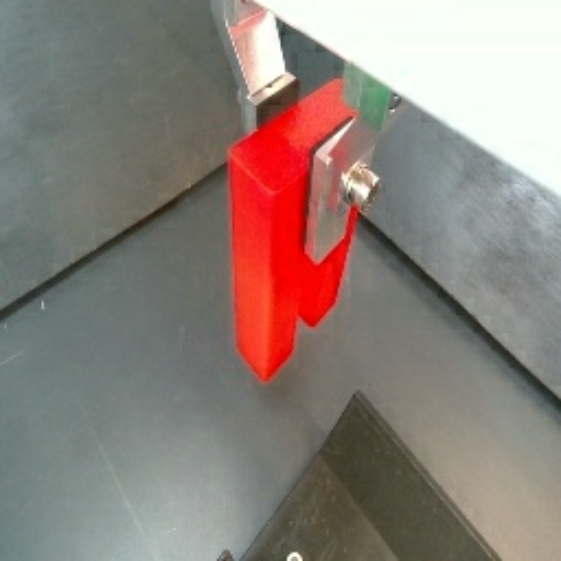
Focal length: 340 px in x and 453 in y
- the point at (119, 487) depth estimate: 207 mm
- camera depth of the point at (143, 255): 290 mm
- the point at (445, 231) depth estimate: 279 mm
